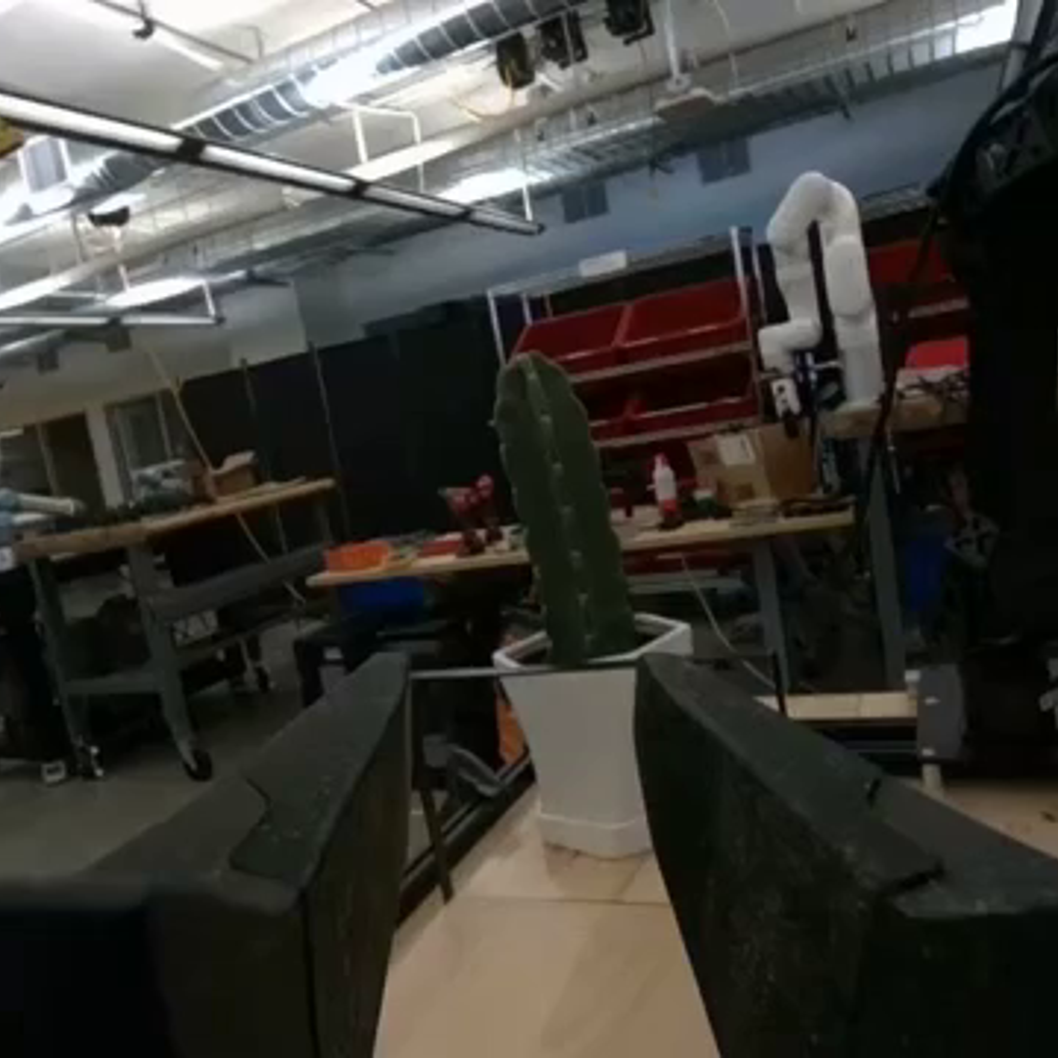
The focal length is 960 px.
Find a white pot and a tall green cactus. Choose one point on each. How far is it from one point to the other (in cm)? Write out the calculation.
White pot: pixel (592, 771), depth ~ 65.3 cm
Tall green cactus: pixel (556, 506), depth ~ 66.7 cm
Gap across the image ~ 18.3 cm
Depth gap = 66.7 - 65.3 = 1.4 cm
Straight-line distance = sqrt(gap across the image**2 + depth gap**2) = sqrt(18.3**2 + 1.4**2) = 18.4 cm
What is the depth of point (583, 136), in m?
5.060
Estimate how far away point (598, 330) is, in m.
3.724
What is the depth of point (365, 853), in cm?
7.5
